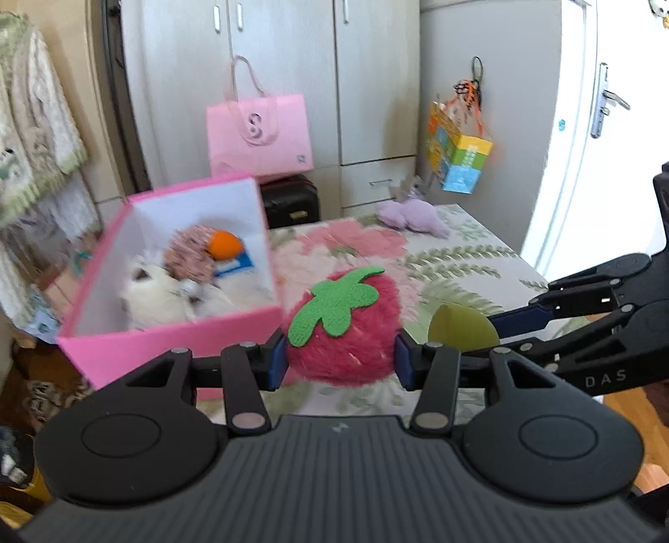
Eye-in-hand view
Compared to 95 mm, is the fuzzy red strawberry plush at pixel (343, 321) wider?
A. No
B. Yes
A.

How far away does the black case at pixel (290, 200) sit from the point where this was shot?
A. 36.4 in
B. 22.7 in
A.

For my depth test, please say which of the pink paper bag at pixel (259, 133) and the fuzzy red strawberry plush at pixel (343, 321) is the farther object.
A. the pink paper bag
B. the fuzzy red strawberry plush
A.

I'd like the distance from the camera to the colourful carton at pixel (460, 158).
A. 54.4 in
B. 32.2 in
B.

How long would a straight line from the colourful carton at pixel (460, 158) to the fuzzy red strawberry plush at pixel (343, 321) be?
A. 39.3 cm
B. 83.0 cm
B.

